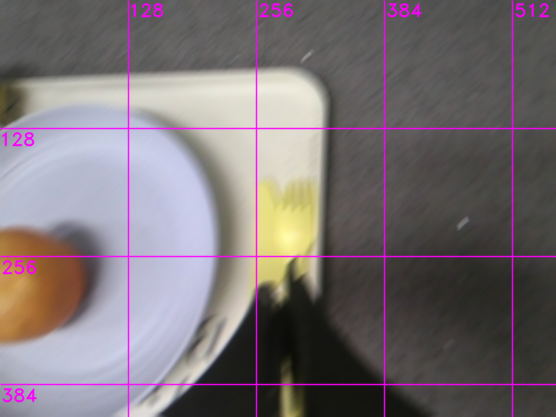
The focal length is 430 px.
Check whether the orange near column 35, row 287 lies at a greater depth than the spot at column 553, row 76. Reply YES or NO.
NO
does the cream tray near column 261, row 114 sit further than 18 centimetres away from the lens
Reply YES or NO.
YES
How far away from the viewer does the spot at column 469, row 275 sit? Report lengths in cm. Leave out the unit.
26.1
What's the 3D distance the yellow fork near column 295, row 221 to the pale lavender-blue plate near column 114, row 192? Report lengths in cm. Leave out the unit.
13.9
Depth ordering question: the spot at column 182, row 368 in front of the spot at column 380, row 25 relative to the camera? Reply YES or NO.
YES
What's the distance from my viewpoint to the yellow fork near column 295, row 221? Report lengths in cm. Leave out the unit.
28.0
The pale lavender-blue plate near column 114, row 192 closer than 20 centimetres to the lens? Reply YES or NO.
NO
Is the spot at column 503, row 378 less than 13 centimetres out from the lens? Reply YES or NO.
NO
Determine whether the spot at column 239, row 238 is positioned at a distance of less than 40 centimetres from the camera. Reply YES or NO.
YES
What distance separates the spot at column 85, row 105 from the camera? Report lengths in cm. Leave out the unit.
32.0
